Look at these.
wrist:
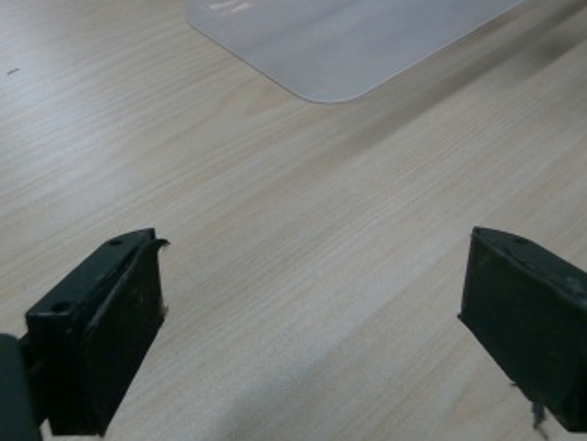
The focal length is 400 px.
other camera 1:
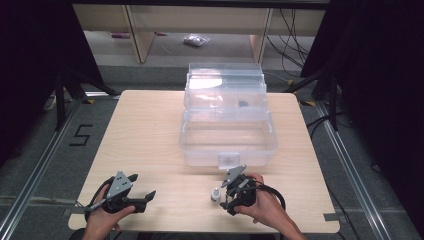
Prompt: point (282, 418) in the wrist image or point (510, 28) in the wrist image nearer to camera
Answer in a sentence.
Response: In the depth comparison of point (282, 418) in the wrist image and point (510, 28) in the wrist image, the closer one is point (282, 418) in the wrist image.

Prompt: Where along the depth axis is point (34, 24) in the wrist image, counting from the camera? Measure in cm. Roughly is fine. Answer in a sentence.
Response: The depth of point (34, 24) in the wrist image is 30 centimetres.

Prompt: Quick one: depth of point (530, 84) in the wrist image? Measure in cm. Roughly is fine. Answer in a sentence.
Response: The distance between the lens and point (530, 84) in the wrist image is 24 centimetres.

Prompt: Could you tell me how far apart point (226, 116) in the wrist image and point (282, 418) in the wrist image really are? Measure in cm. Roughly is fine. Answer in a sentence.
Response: distance from point (226, 116) in the wrist image to point (282, 418) in the wrist image is roughly 16 centimetres

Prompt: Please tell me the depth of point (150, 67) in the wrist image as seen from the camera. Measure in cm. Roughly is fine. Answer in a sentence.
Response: Measured from the camera, point (150, 67) in the wrist image is 26 centimetres away.

